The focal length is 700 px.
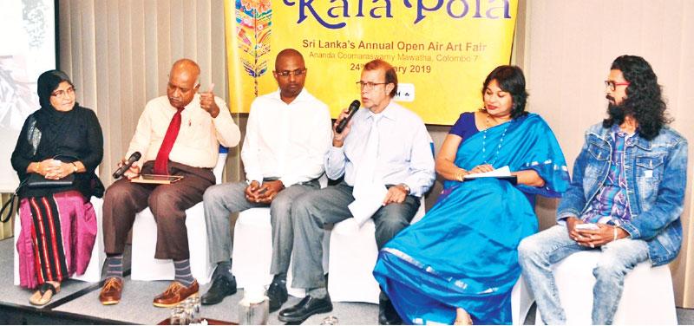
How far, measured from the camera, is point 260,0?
13.7ft

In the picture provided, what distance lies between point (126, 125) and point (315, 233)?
1901 mm

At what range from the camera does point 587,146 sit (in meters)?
3.08

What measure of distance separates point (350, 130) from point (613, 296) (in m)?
1.53

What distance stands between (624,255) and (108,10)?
3.51m

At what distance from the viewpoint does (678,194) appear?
2.85 metres

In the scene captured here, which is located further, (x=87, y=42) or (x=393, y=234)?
(x=87, y=42)

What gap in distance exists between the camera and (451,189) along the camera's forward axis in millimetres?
3324

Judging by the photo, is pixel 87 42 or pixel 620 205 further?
pixel 87 42

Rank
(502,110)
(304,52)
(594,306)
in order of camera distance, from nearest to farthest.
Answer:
1. (594,306)
2. (502,110)
3. (304,52)

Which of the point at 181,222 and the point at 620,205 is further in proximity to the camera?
the point at 181,222

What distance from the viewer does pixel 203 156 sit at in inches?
154

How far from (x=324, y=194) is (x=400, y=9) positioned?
1147mm

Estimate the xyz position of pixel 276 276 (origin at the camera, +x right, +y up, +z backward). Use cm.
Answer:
(-35, -55, -345)

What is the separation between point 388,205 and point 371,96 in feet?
1.86

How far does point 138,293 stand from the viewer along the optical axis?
3.62 metres

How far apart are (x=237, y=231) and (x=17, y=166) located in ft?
4.00

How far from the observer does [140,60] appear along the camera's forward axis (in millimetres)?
4543

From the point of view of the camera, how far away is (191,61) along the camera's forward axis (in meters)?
3.89

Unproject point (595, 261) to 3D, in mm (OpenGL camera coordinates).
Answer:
(1011, -401, -2865)

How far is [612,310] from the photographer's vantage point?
2.75 meters

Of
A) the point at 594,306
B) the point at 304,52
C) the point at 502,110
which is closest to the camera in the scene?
the point at 594,306

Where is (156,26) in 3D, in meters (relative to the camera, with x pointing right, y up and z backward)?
(-1.21, 0.87, -4.46)
